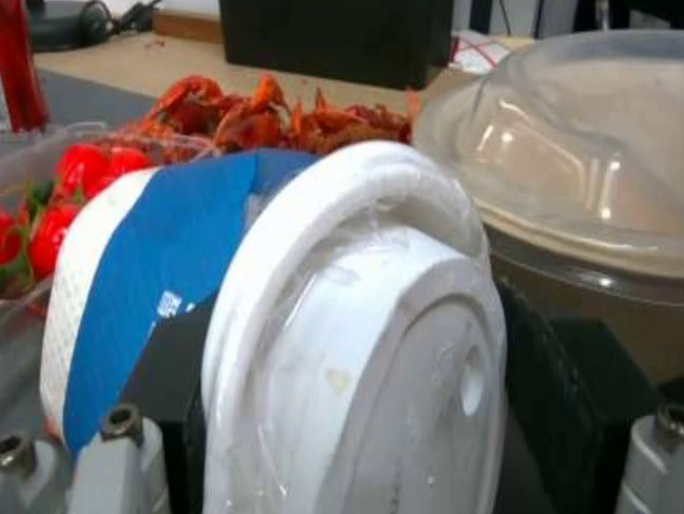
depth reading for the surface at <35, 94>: 377 millimetres.
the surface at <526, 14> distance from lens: 1567 millimetres.
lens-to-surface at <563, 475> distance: 95 millimetres.
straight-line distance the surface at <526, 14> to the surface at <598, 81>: 1443 millimetres.
